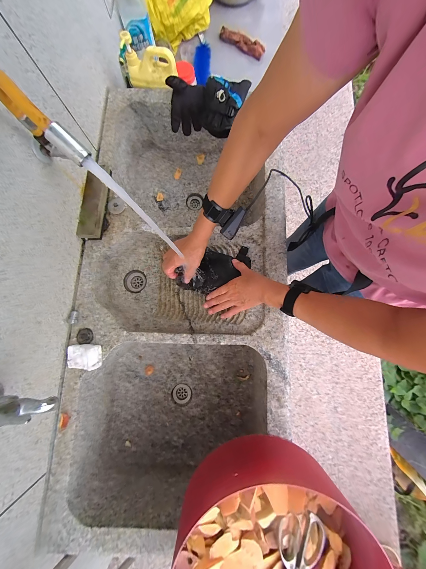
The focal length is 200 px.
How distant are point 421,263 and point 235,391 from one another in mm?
599

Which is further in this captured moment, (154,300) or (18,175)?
(154,300)

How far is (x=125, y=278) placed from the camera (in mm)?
596

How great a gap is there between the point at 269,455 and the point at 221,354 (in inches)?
12.10

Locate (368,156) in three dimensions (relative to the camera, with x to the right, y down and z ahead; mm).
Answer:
(154, -127, 194)

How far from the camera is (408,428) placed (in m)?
1.242

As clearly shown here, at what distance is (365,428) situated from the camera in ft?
3.667

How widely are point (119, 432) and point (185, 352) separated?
12.23 inches

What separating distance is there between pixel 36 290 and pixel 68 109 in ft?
1.386

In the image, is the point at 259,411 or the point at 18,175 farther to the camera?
the point at 259,411

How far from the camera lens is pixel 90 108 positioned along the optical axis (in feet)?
1.749

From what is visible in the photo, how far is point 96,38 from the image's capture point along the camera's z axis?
1.764 feet

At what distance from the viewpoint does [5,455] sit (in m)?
0.348

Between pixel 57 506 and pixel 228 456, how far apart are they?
15.37 inches

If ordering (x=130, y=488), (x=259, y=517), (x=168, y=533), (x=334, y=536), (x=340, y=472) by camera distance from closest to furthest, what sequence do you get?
(x=259, y=517) < (x=334, y=536) < (x=168, y=533) < (x=130, y=488) < (x=340, y=472)

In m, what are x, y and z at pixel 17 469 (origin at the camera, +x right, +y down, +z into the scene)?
(-0.367, 0.347, 0.369)

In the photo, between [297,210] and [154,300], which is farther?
[297,210]

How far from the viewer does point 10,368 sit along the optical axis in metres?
0.347

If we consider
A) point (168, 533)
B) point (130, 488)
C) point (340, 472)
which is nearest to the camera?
point (168, 533)

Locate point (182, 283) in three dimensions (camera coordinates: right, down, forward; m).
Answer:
(-0.079, -0.002, 0.506)

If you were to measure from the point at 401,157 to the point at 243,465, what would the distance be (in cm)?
49.2

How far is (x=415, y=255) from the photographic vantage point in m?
0.190

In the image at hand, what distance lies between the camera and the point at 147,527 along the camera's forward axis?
16.48 inches
